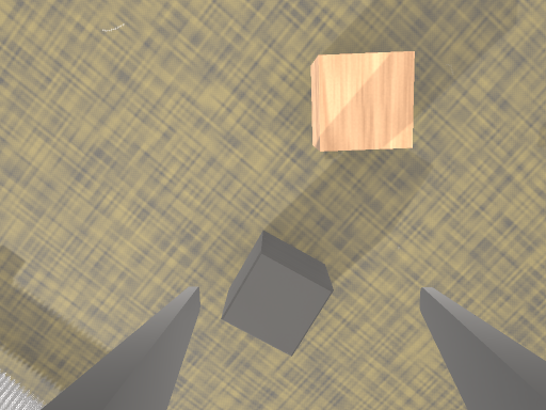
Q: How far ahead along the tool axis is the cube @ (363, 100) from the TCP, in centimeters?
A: 0.7 centimeters.
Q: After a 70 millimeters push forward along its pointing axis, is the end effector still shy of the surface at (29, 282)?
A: No.
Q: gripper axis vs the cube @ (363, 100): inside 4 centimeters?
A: No.
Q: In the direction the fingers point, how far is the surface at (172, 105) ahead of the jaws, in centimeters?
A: 3.6 centimeters.
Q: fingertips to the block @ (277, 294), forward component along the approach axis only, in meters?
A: 0.005 meters.
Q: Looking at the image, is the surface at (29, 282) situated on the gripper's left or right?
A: Left.
